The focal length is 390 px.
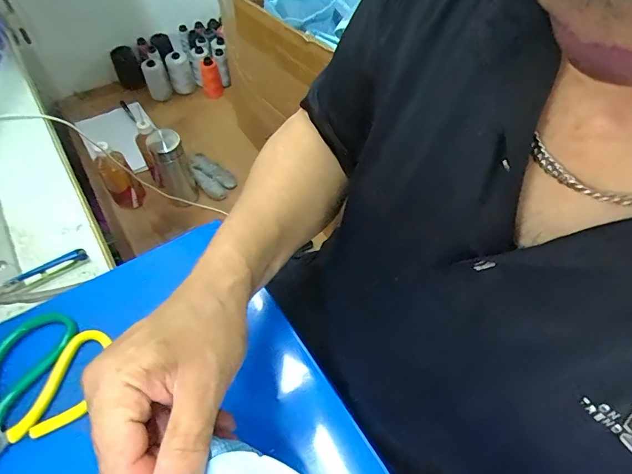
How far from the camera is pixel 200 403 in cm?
19.2

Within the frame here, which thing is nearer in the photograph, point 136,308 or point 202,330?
point 202,330

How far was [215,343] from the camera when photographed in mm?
209

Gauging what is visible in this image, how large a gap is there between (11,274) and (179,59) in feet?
2.84

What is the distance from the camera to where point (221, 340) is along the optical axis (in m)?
0.21

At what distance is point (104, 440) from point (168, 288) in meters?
0.26

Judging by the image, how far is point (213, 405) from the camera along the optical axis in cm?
19.5

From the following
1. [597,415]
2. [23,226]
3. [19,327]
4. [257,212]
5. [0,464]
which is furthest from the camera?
[23,226]

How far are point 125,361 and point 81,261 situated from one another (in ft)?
1.01

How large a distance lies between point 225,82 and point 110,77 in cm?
39.6

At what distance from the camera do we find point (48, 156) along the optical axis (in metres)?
0.68

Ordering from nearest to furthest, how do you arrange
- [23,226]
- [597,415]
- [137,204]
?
1. [597,415]
2. [23,226]
3. [137,204]

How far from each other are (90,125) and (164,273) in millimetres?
852

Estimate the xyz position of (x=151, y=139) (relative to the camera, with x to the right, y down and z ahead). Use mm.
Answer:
(-359, -213, 849)

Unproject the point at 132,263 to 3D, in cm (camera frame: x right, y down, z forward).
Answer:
(-20.0, 2.9, 42.5)

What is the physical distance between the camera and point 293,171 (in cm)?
33.0

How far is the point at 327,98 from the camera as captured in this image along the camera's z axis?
1.132 feet

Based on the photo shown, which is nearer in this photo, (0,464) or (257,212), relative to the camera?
(257,212)

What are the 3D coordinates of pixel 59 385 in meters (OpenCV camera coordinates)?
(-0.235, 0.135, 0.356)

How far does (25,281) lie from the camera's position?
1.354 ft

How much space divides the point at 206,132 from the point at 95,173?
0.33 m

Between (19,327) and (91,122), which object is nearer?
(19,327)

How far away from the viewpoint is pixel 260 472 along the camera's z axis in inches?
7.34
